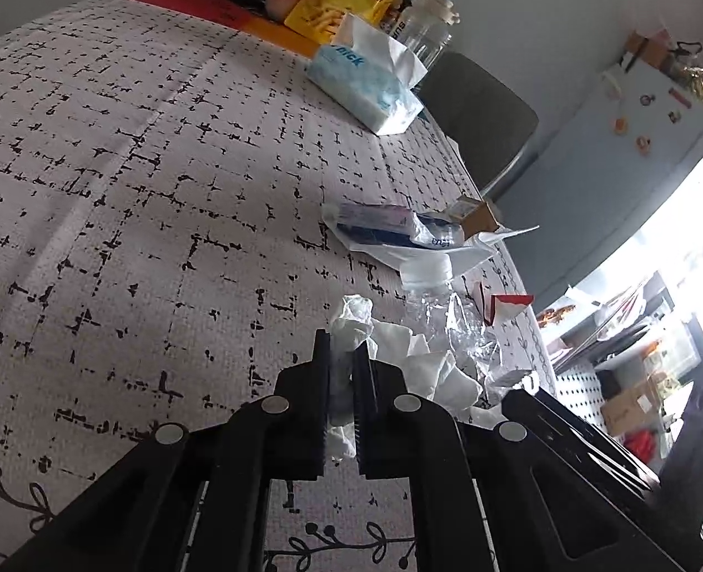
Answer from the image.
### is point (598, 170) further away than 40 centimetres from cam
Yep.

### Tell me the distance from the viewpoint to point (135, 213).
Point (135, 213) sits about 15.5 centimetres away.

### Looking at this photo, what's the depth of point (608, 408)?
It's 195.6 centimetres away.

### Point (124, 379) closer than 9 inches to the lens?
Yep.

